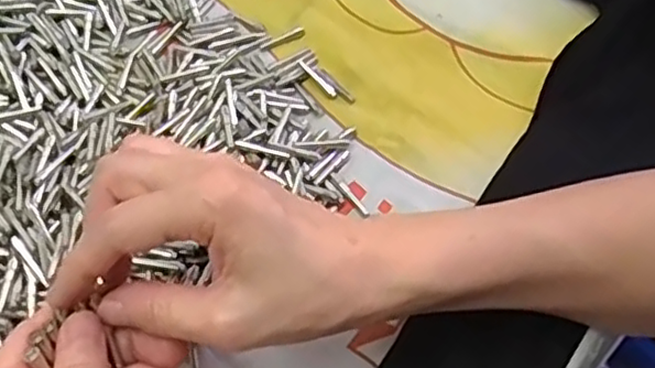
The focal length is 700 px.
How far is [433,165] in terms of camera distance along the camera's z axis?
360 mm

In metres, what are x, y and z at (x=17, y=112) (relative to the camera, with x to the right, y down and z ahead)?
(-0.170, -0.039, 0.374)

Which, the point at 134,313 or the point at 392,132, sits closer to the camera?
the point at 134,313

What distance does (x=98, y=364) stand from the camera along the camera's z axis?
0.821ft

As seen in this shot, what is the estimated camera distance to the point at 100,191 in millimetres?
255

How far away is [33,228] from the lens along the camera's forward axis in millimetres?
339

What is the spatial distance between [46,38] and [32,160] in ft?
0.301

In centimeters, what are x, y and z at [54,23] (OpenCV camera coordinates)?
(-16.8, -9.9, 41.6)

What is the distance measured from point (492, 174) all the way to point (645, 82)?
0.096m

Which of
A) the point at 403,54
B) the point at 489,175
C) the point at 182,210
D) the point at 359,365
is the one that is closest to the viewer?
the point at 182,210

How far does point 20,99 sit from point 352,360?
0.230m

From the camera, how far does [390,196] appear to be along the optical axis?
1.161ft

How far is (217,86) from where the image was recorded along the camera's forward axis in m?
0.382

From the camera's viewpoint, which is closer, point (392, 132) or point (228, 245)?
point (228, 245)

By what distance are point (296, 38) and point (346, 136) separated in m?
0.079

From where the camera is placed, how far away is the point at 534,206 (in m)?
0.284

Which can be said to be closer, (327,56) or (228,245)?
(228,245)

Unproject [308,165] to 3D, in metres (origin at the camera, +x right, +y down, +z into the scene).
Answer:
(-0.010, -0.010, 0.357)

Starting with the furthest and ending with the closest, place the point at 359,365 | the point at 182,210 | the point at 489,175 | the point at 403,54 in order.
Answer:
1. the point at 403,54
2. the point at 489,175
3. the point at 359,365
4. the point at 182,210

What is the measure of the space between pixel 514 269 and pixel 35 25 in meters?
0.315

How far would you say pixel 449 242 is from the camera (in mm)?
264

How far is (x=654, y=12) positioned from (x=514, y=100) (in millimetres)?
85

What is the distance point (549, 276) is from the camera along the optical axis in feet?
0.880
